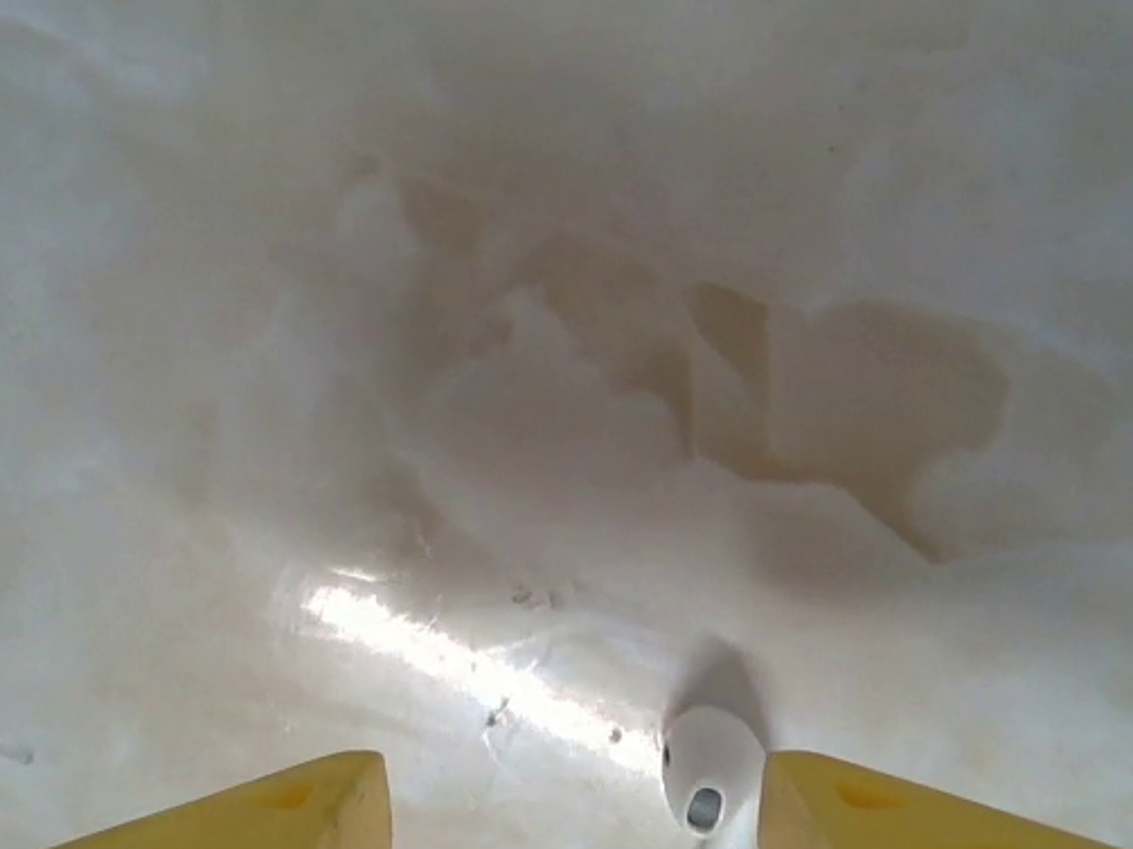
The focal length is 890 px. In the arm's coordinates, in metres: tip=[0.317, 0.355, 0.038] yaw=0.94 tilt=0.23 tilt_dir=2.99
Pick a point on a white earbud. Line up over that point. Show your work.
White earbud: at (712, 748)
Spot straight below the gripper: (595, 671)
Error right in the image ≈ 0.016 m
Error up in the image ≈ -0.010 m
Image right, in the arm's axes = (cos(yaw), sin(yaw)) = (cos(0.94), sin(0.94)) = (0.590, 0.808)
Image up, in the arm's axes = (-sin(yaw), cos(yaw)) = (-0.808, 0.590)
Move = error right · image right + error up · image up = 0.016 · (0.590, 0.808) + (-0.010) · (-0.808, 0.590) = (0.018, 0.007) m
Target = tip + move = (0.317, 0.355) + (0.018, 0.007) = (0.335, 0.362) m
Distance to move = √(0.018² + 0.007²) = 0.019 m
Already lined up (within 0.02 m)? 0.019 < 0.02, so yes
